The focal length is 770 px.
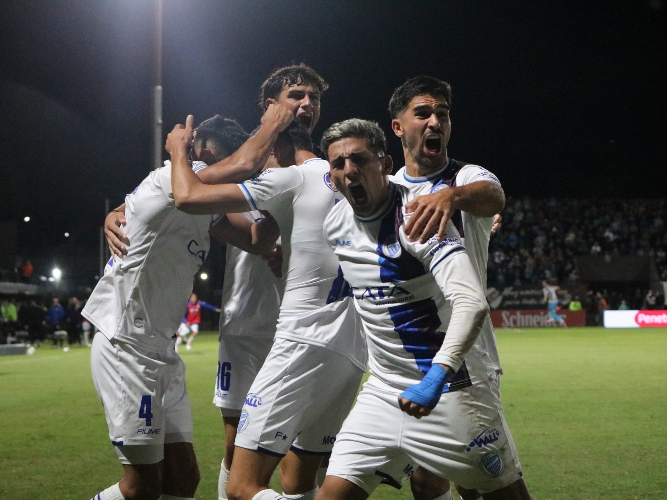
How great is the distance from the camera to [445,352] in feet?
9.38

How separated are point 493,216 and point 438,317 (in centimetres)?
60

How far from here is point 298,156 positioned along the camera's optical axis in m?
4.36

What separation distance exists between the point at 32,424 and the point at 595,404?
24.0 feet

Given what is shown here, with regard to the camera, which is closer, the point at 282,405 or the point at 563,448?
the point at 282,405

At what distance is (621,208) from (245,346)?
155 feet

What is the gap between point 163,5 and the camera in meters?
10.8

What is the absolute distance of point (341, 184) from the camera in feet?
11.3

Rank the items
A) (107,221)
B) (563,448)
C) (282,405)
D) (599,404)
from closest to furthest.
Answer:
(282,405), (107,221), (563,448), (599,404)

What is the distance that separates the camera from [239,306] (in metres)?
4.82

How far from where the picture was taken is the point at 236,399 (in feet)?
15.7

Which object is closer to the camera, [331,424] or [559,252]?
[331,424]

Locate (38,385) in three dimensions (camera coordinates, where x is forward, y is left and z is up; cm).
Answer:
(1426, 540, -249)

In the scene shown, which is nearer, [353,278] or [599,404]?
[353,278]

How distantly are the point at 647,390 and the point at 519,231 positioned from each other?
36532 millimetres

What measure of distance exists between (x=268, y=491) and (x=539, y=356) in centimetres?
1635

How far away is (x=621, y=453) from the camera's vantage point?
7226 millimetres

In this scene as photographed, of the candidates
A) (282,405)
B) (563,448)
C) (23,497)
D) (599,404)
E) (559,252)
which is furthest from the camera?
(559,252)

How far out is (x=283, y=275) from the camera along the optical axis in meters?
4.19

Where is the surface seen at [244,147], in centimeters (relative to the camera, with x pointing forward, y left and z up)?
(401, 46, 53)

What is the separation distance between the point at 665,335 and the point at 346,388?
25.7 metres

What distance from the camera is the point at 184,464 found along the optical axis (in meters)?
4.30

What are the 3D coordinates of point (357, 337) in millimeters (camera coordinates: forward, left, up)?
(4069, -125, -459)
